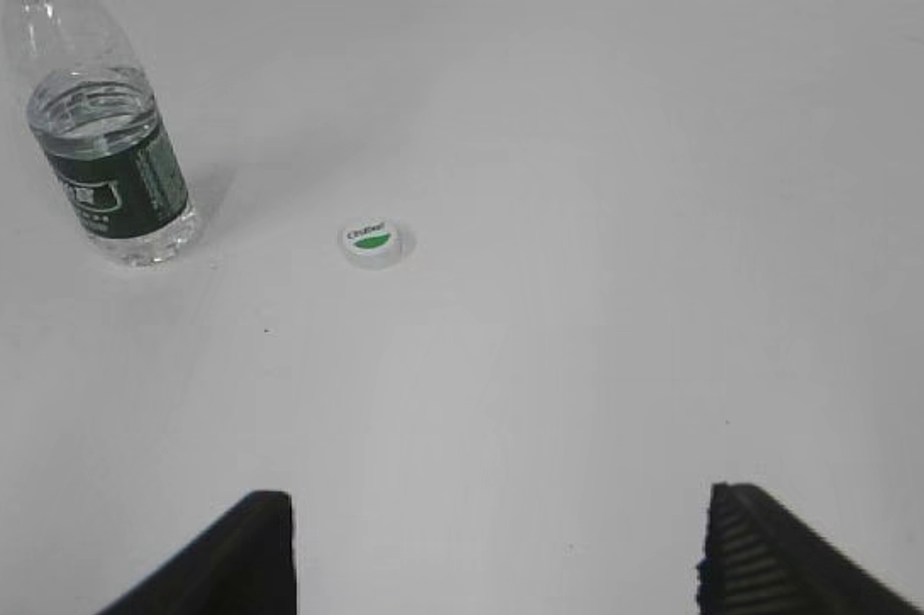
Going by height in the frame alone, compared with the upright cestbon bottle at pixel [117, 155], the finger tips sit lower.
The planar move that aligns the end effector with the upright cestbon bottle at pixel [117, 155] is 18 centimeters left and 0 centimeters up.
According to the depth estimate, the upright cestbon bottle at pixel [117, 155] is 40 centimeters from the camera.
